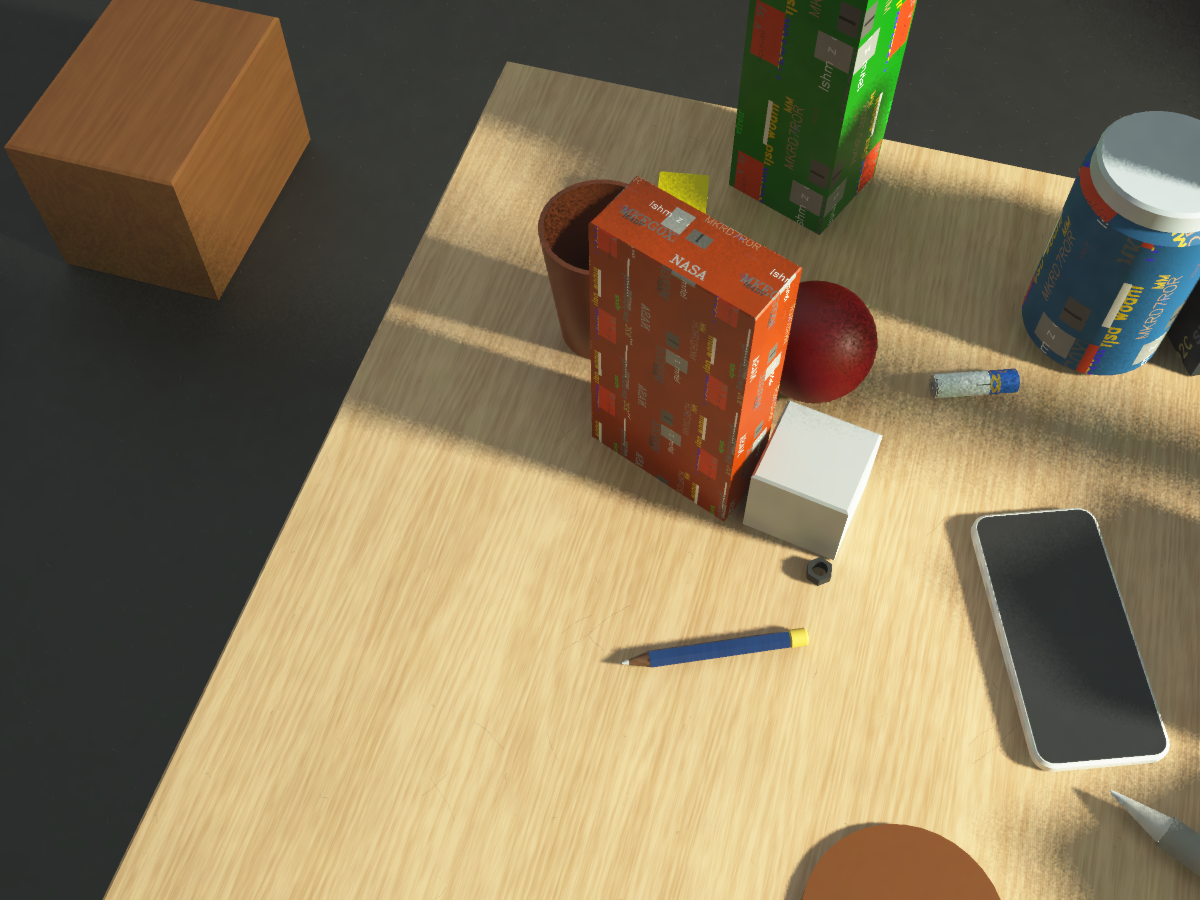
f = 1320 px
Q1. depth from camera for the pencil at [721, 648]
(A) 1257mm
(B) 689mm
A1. B

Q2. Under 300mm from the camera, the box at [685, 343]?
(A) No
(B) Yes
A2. A

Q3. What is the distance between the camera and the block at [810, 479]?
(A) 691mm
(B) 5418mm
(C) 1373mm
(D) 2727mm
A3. A

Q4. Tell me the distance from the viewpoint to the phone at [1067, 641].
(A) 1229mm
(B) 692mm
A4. B

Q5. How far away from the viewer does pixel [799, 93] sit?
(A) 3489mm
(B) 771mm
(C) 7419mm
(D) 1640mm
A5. B

